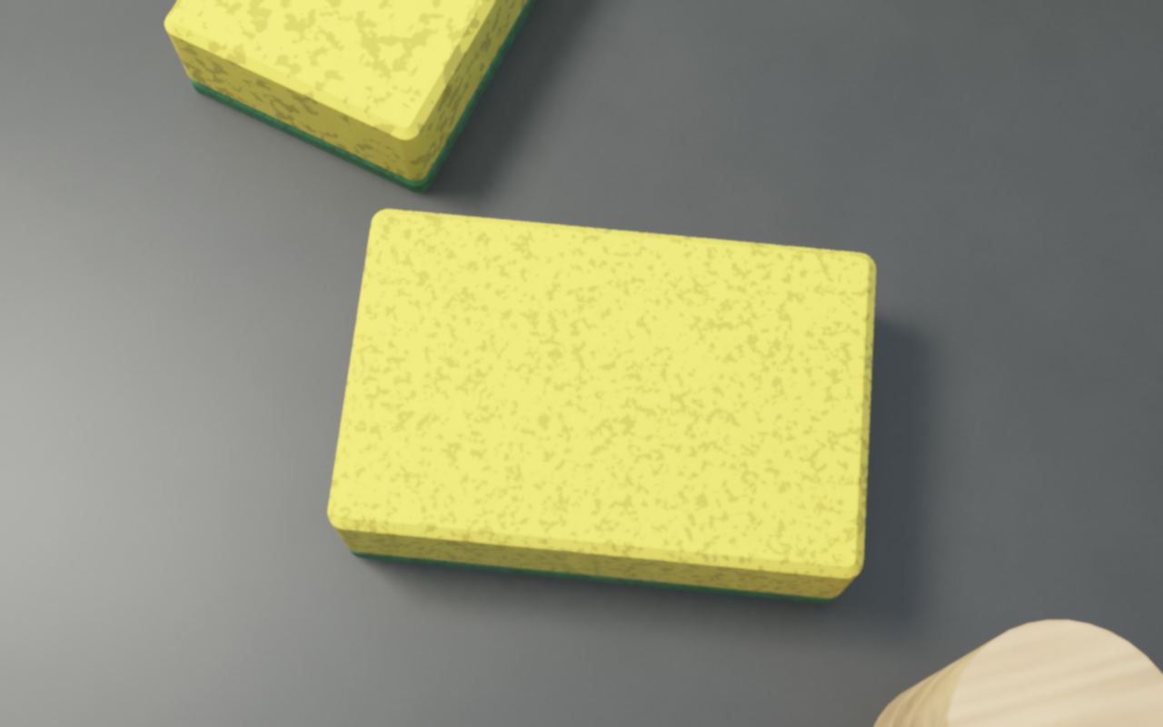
Could you check if the sponge @ 608,407 is closer to the camera than 8 inches? Return a boolean.

False

Which one is less deep in the scene, the spot at 168,128 or the spot at 657,530?

spot at 657,530

Depth of the spot at 805,574 from the viewer? I need it in inches.

12.9

Camera-to-spot at 760,644 range? I need it in inches.

13.9

Estimate depth: the spot at 412,415. I need it in inches.

13.2

What is the depth value of the spot at 648,495? I need it in inches.

13.0

